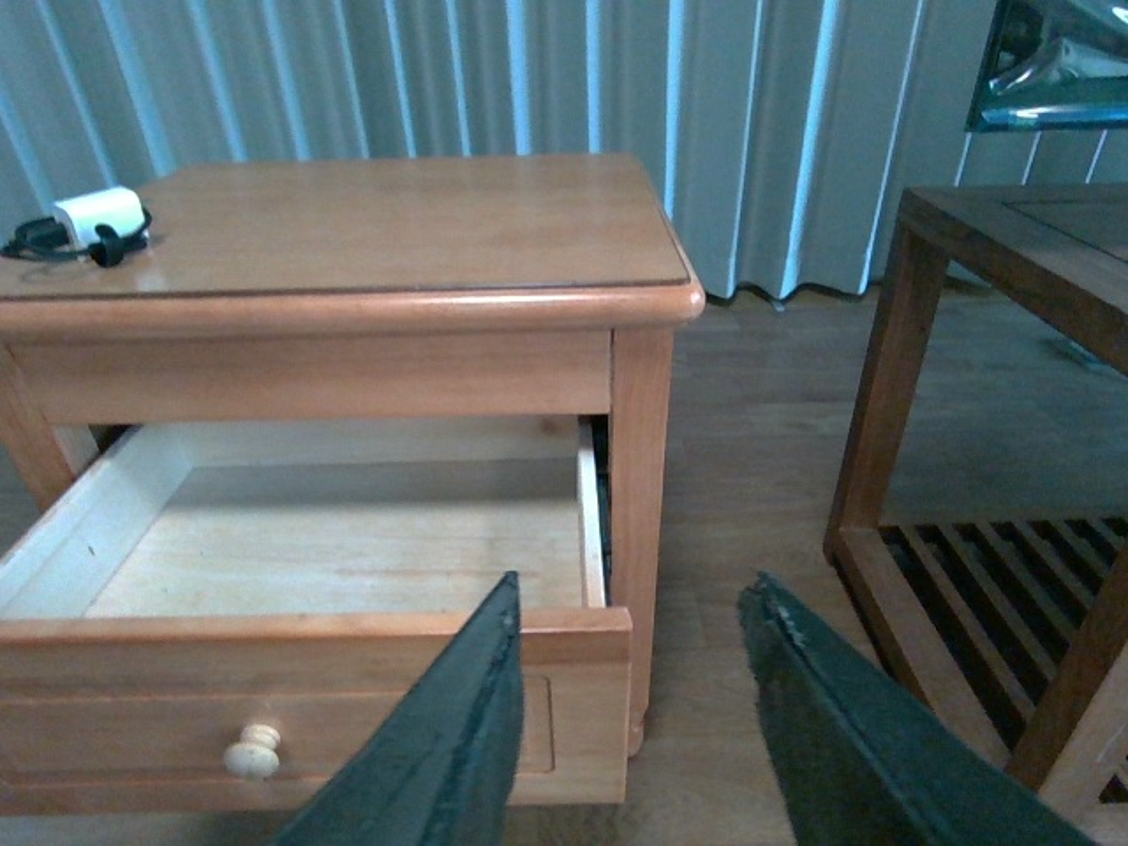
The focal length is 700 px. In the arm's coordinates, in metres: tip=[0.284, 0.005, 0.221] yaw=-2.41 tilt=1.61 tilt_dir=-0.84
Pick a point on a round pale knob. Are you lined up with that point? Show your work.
Round pale knob: pixel (254, 756)
Where the gripper would land if it went straight down: below the picture
Error right in the picture ≈ -0.165 m
Error up in the picture ≈ 0.141 m
Picture right, in the arm's axes = (cos(yaw), sin(yaw)) = (cos(-2.41), sin(-2.41)) = (-0.744, -0.668)
Picture up, in the arm's axes = (-sin(yaw), cos(yaw)) = (0.668, -0.744)
Move = error right × picture right + error up × picture up = -0.165 × (-0.744, -0.668) + 0.141 × (0.668, -0.744) = (0.217, 0.005) m
Goal = tip + move = (0.284, 0.005) + (0.217, 0.005) = (0.501, 0.010) m
Length of the move = √(0.217² + 0.005²) = 0.217 m
Lined up (within 0.02 m)? 0.217 ≥ 0.02, so no
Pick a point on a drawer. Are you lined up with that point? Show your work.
Drawer: pixel (316, 631)
Where the gripper would land if it went straight down: below the picture
Error right in the picture ≈ -0.127 m
Error up in the picture ≈ 0.157 m
Picture right, in the arm's axes = (cos(yaw), sin(yaw)) = (cos(-2.41), sin(-2.41)) = (-0.744, -0.668)
Picture up, in the arm's axes = (-sin(yaw), cos(yaw)) = (0.668, -0.744)
Move = error right × picture right + error up × picture up = -0.127 × (-0.744, -0.668) + 0.157 × (0.668, -0.744) = (0.199, -0.032) m
Goal = tip + move = (0.284, 0.005) + (0.199, -0.032) = (0.483, -0.027) m
Length of the move = √(0.199² + (-0.032)²) = 0.202 m
Lined up (within 0.02 m)? 0.202 ≥ 0.02, so no
